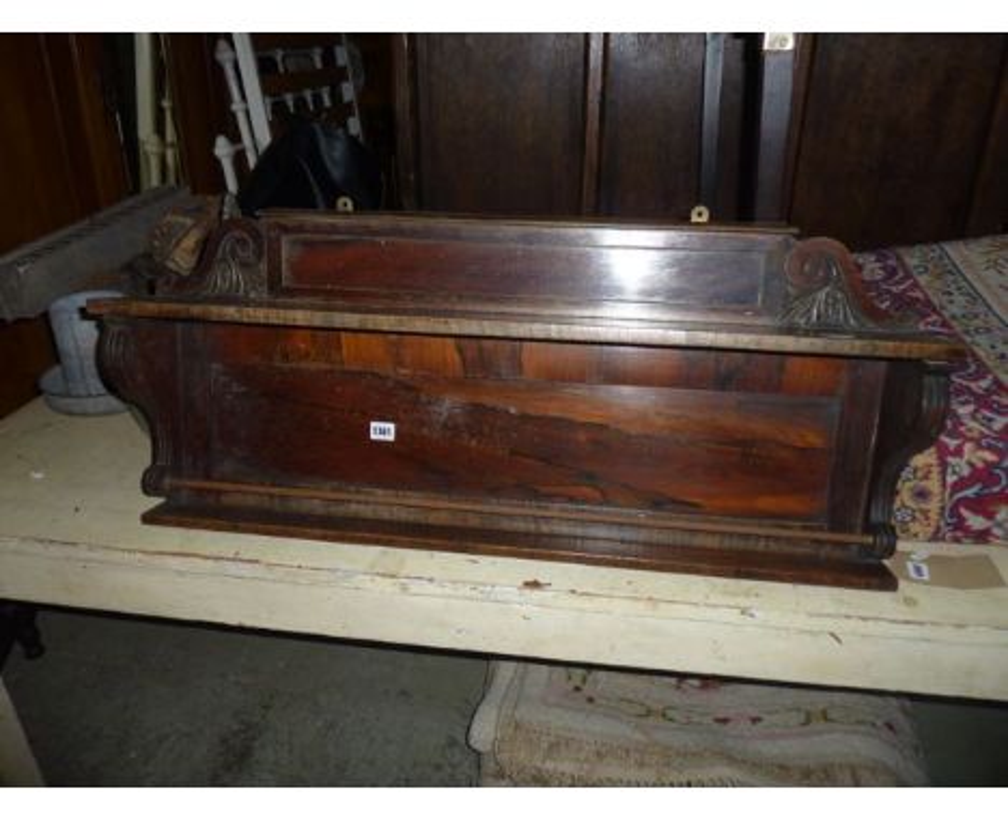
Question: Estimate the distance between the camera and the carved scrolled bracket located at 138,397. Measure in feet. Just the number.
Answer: 4.5

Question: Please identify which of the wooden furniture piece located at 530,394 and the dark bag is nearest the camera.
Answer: wooden furniture piece

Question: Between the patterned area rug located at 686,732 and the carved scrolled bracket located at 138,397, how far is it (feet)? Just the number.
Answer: 3.1

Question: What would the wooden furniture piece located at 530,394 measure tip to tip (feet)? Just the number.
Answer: 3.5

